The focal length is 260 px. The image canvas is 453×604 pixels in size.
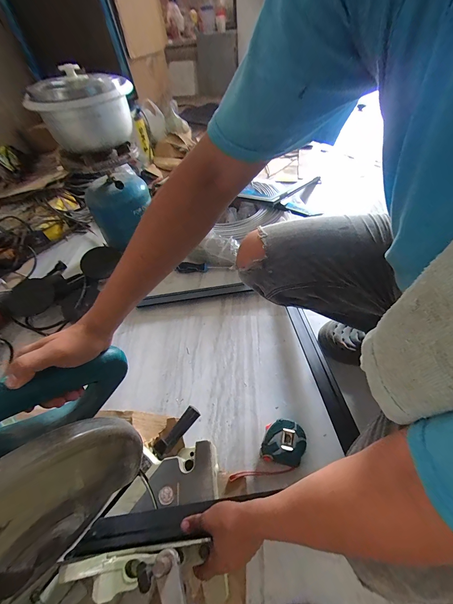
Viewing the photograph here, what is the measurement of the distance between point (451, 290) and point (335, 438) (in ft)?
1.56

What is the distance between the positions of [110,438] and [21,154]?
4.847 feet

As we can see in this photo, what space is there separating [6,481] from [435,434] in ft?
1.14

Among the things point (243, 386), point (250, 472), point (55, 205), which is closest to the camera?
point (250, 472)

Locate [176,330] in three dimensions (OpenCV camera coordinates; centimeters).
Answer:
(-14.2, 8.0, 74.2)

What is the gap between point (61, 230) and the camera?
3.450 ft

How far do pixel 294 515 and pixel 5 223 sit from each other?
4.142ft

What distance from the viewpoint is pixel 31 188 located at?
103.1 centimetres

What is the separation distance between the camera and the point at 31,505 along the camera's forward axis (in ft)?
0.85

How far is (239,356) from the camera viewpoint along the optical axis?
26.65 inches

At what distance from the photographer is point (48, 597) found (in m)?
0.38

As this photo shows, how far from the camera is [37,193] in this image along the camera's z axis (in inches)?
39.70

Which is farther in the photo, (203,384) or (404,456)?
(203,384)

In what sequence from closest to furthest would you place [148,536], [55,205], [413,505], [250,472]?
[413,505], [148,536], [250,472], [55,205]

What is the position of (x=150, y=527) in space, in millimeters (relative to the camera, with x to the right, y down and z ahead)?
(-119, 353, 410)

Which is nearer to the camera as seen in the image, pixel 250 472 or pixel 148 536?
pixel 148 536

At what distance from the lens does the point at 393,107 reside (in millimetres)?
209

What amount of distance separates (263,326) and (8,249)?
978 mm

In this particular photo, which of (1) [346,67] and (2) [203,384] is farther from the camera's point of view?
(2) [203,384]

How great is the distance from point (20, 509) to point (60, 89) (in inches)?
31.45

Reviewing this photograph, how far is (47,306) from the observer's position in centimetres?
78.7

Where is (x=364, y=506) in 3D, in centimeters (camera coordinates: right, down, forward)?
(11.3, 16.7, 21.4)

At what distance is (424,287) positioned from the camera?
0.17 m
